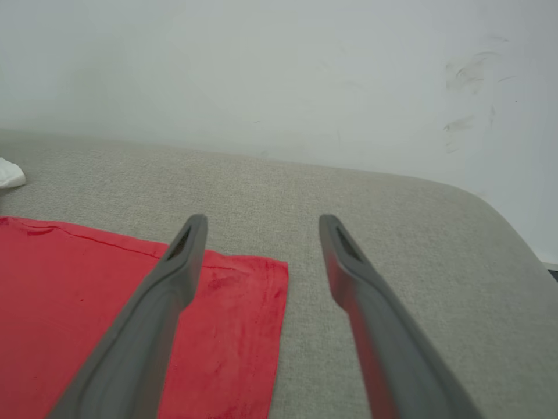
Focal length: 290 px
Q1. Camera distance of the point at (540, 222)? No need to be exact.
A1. 633 mm or so.

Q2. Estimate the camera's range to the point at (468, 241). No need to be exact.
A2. The camera is 304 mm from the point at (468, 241).

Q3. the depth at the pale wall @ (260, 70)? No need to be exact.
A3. That's 494 mm.

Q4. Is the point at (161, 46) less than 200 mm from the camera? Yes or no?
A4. No

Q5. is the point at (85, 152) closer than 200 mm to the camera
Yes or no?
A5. No

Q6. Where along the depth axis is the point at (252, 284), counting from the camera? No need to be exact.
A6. Looks like 217 mm.

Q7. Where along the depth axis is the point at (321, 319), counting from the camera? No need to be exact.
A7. It's 206 mm away.

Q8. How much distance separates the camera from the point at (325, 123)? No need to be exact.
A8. Estimated at 543 mm.

